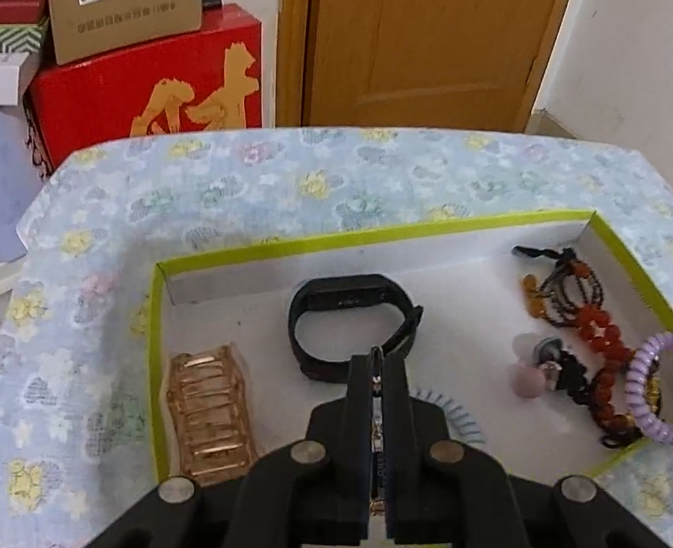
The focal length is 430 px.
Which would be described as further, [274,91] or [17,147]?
[274,91]

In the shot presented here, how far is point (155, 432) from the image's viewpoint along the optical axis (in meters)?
0.146

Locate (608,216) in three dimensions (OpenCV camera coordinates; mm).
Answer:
(228, -47, 304)

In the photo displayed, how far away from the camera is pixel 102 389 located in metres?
0.184

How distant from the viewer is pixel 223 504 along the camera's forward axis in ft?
0.233

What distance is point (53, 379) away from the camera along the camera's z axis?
0.600 feet

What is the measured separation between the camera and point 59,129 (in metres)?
0.546

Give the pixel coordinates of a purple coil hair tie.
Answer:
(647, 391)

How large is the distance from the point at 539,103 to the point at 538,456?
4.840 feet

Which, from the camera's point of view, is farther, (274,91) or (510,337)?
(274,91)

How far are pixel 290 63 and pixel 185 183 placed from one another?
0.679 meters

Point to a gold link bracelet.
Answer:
[211, 415]

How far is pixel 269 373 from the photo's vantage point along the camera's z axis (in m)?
0.199

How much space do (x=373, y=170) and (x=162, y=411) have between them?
231 millimetres

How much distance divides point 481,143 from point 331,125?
70.1 cm

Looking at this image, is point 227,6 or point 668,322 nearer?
point 668,322

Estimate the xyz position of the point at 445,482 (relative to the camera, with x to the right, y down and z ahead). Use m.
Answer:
(0.020, 0.040, 0.072)

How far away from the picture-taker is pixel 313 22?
776mm

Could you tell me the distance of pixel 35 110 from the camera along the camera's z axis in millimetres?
507

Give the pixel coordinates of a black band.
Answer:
(353, 321)

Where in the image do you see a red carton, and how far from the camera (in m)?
(153, 93), 0.601 m
